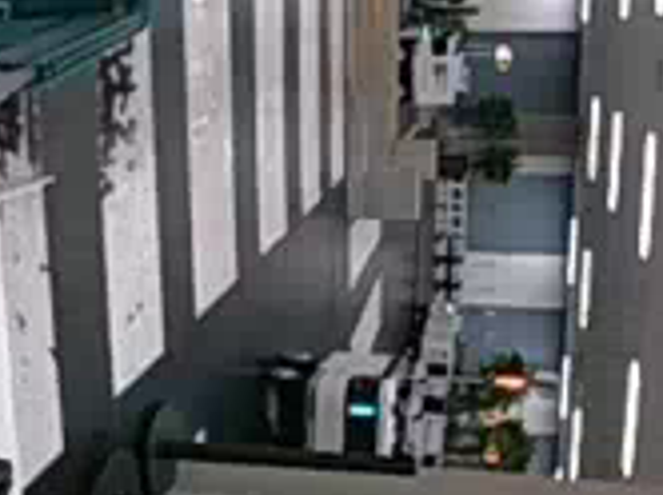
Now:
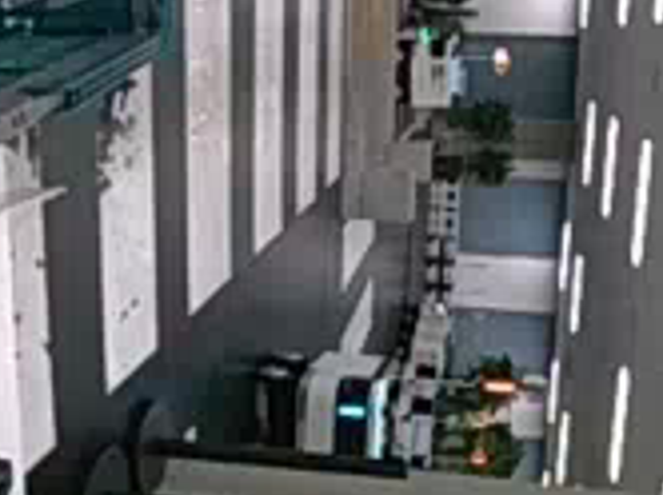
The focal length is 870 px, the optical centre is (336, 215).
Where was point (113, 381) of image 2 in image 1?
[121, 383]
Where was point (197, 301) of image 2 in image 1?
[204, 302]
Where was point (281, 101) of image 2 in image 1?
[283, 101]
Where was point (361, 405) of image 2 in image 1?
[370, 404]
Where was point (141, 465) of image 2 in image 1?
[152, 467]
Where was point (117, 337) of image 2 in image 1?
[124, 340]
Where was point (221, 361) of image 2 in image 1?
[230, 362]
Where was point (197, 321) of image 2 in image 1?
[205, 322]
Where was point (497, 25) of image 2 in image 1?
[498, 22]
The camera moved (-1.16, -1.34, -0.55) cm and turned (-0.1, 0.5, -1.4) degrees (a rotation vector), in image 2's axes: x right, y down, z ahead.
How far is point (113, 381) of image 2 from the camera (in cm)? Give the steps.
In image 1: (121, 383)
Lens distortion: small
With the camera's turn undone = (121, 383) rotated by (0.1, -0.5, 1.4) degrees = (109, 376)
Shift in y = 376 − 381 = -5 px, too small to triangulate
Estimated depth ≈ 263.2 cm
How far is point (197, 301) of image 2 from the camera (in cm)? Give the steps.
In image 1: (204, 302)
Lens distortion: small
With the camera's turn undone = (204, 302) rotated by (0.1, -0.5, 1.4) degrees = (194, 297)
Shift in y = 297 − 301 = -4 px, too small to triangulate
Estimated depth ≈ 338.5 cm
